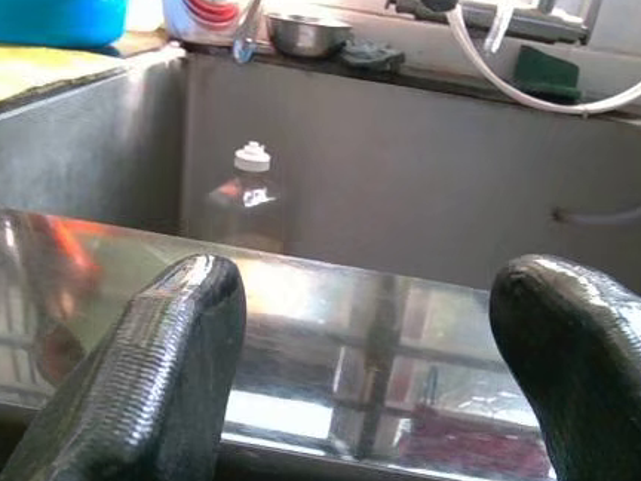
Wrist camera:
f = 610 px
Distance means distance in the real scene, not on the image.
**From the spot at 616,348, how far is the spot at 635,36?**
0.609 m

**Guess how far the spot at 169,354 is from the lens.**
0.067 m

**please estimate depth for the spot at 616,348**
0.068 m

